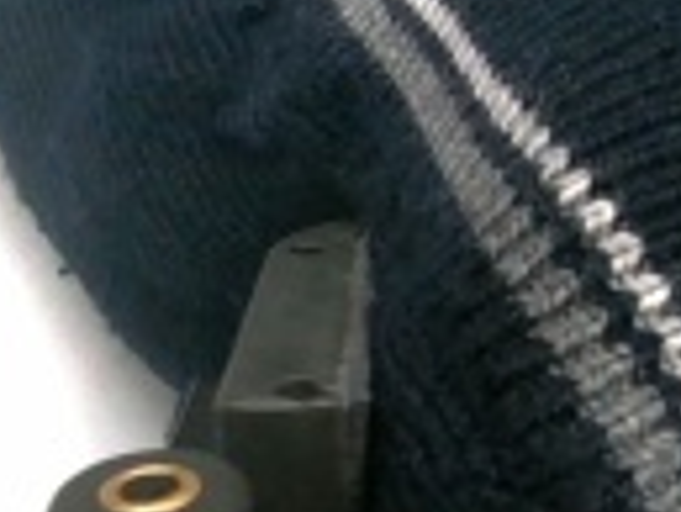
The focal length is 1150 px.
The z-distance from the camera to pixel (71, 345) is 17.5 cm.
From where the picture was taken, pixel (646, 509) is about 8.2 cm away.
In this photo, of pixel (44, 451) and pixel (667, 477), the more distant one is pixel (44, 451).
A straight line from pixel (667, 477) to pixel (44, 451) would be 10.7 cm long.
